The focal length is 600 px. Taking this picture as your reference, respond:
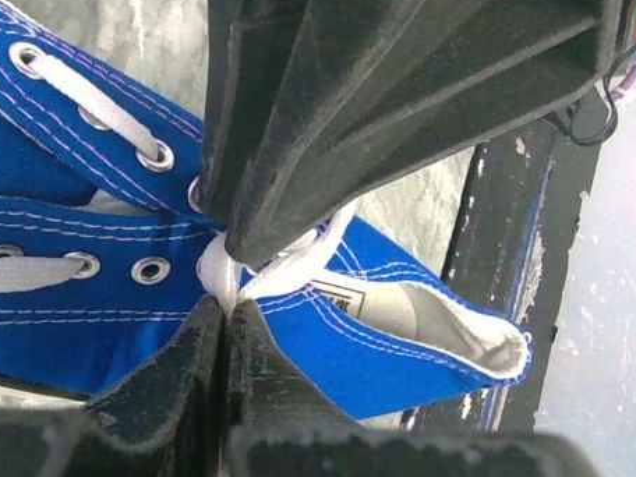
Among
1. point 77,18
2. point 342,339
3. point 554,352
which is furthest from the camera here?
point 554,352

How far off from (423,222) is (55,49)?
19.9 cm

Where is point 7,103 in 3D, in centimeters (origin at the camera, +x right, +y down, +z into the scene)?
(-6.3, -2.7, 11.7)

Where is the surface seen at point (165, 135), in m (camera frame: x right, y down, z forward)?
(-0.037, -0.025, 0.142)

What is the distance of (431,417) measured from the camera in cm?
30.7

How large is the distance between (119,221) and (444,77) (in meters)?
0.078

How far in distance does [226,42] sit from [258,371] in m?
0.055

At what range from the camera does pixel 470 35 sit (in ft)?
0.319

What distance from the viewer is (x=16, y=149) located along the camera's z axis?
0.122 m

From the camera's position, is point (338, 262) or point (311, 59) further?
point (338, 262)

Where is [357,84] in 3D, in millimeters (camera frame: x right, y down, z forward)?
(5, -21, 83)

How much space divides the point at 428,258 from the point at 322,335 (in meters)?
0.120

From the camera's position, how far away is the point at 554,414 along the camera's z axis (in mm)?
391

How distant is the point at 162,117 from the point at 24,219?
0.041 m

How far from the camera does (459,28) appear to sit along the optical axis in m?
0.097

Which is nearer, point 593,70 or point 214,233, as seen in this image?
point 593,70

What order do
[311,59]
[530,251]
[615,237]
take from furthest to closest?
1. [615,237]
2. [530,251]
3. [311,59]

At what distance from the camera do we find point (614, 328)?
45.3 centimetres

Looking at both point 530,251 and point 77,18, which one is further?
point 530,251

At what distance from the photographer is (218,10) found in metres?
0.099

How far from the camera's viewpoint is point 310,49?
0.085 meters

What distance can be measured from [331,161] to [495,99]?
3.6cm

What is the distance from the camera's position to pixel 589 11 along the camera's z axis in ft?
0.303
